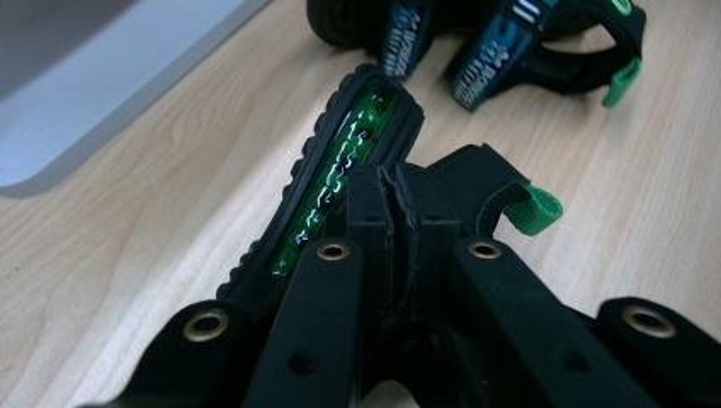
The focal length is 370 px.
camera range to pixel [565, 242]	178mm.
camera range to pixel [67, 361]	151mm.
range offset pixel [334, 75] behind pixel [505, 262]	151mm.
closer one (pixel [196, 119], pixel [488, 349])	Pixel [488, 349].
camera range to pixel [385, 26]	192mm.
